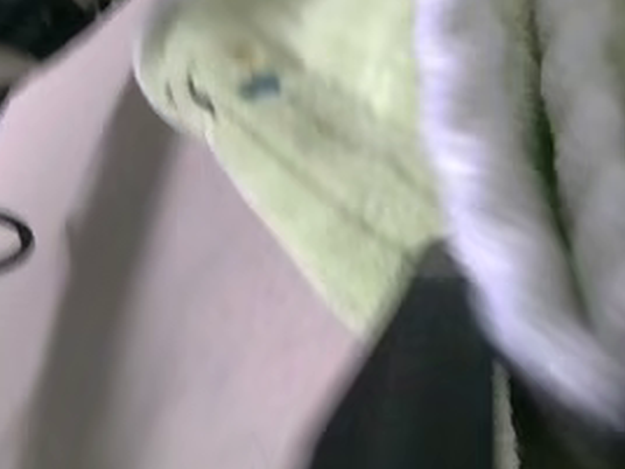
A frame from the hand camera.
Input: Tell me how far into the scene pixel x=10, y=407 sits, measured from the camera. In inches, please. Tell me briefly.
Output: From the lens, pixel x=10, y=407 is about 14.1 inches away.
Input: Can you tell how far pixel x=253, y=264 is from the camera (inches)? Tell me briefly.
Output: Looking through the camera, pixel x=253, y=264 is about 10.0 inches away.
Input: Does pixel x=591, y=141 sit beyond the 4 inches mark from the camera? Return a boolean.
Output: False
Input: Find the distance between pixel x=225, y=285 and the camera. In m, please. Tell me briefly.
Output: The distance from the camera to pixel x=225, y=285 is 0.263 metres.
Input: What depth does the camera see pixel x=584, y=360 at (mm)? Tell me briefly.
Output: The distance from the camera to pixel x=584, y=360 is 68 millimetres.
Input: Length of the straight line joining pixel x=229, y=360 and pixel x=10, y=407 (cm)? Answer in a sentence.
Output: In the real scene, pixel x=229, y=360 and pixel x=10, y=407 are separated by 14.3 centimetres, point to point.
